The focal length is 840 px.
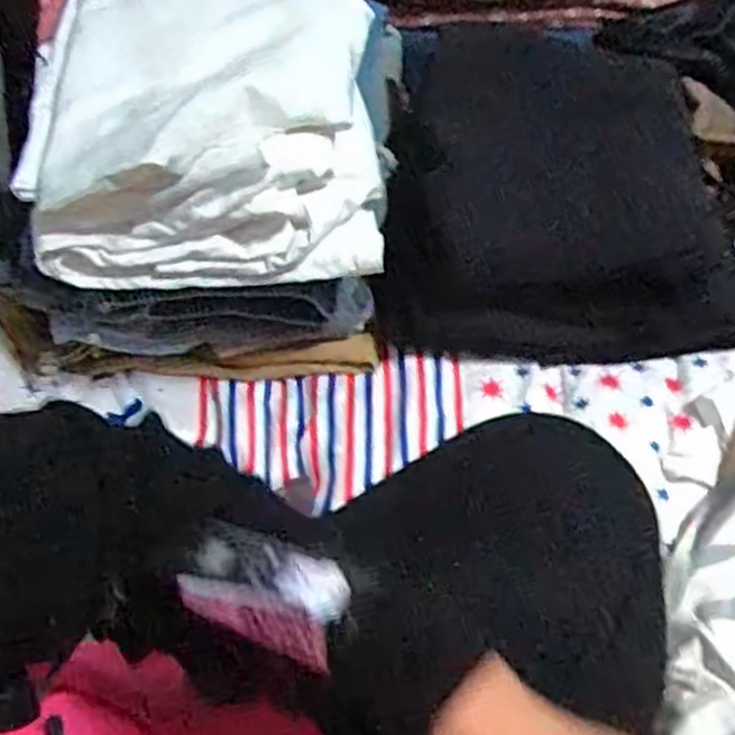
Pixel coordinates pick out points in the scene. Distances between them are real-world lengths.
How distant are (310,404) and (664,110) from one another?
37.8 cm

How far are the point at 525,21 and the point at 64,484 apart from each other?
66.6 centimetres

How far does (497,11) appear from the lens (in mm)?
836

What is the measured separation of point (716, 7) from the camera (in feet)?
2.56

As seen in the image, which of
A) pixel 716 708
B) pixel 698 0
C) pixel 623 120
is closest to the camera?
pixel 716 708

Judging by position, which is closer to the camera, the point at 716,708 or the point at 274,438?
the point at 716,708

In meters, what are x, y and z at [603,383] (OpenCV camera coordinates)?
(0.185, 0.012, 0.668)

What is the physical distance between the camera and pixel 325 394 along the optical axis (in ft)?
2.20

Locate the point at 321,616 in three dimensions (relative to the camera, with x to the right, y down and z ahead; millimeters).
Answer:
(-16, 85, 294)

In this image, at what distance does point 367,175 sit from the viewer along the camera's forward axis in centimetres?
58.9

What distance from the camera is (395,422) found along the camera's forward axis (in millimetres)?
663

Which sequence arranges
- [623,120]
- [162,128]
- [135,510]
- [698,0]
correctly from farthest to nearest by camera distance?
[698,0] > [623,120] > [162,128] > [135,510]

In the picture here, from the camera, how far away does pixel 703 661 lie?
0.48 meters

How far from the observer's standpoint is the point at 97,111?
560 mm

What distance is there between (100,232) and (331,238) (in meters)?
0.15

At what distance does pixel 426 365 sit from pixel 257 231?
0.614 ft

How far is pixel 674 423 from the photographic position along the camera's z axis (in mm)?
639

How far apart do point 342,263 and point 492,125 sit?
0.20 metres

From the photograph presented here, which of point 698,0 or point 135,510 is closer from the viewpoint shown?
point 135,510

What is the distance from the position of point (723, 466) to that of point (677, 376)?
0.08 metres

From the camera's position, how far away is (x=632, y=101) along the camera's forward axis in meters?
0.69

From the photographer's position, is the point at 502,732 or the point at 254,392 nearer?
the point at 502,732

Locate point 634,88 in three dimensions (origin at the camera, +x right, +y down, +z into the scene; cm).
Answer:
(22.3, -23.3, 69.5)
